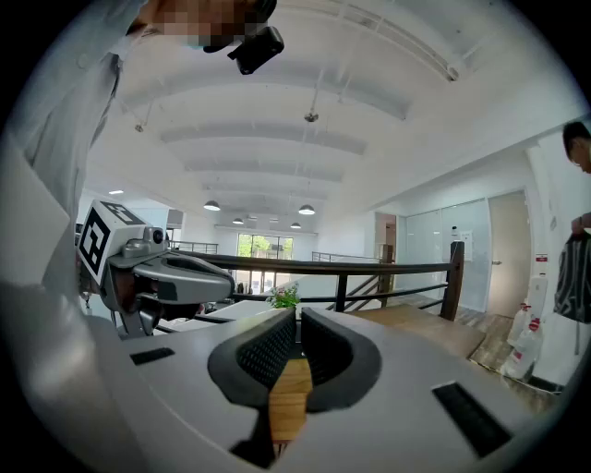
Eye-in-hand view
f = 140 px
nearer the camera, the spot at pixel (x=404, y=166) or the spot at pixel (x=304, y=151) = the spot at pixel (x=404, y=166)
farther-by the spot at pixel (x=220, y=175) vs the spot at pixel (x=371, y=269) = 333 centimetres
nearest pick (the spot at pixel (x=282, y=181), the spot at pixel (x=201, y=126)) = the spot at pixel (x=201, y=126)
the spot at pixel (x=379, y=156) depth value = 299 centimetres
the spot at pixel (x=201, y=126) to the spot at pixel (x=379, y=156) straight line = 458 centimetres
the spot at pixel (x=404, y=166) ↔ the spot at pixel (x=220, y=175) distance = 539 centimetres
